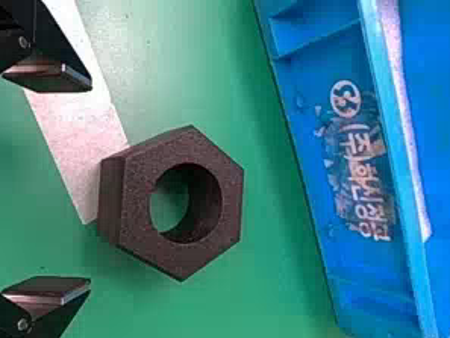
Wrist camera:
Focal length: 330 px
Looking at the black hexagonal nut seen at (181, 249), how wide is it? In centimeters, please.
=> ~9.3 centimeters
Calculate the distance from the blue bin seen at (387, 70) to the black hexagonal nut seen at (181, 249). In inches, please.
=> ~7.3 inches
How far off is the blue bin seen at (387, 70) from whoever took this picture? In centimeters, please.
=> ~22.7 centimeters
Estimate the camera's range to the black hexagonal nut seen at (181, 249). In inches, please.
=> ~7.9 inches
